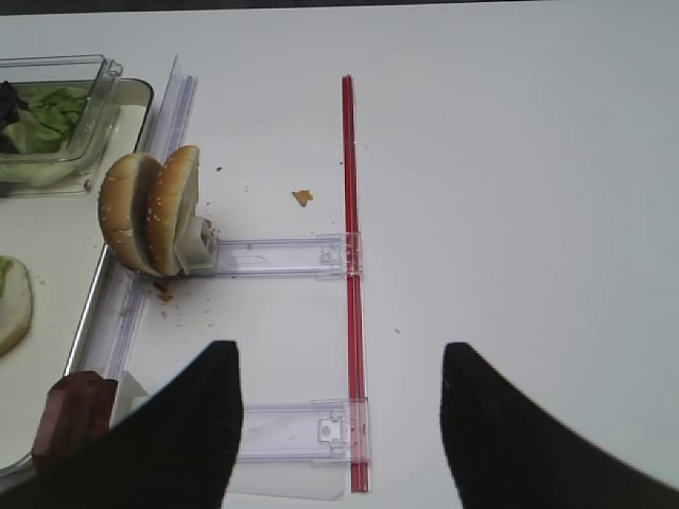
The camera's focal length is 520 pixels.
**Question:** A curtain drawn across the picture starting from the left side would cover which first, the pale bottom bun near <17, 297> or the red strip near <357, 363>?
**Answer:** The pale bottom bun

**Question:** To keep a tool well away from the pale bottom bun near <17, 297>, on which side of the crumb near <302, 196> should it wait, left or right in the image?
**Answer:** Right

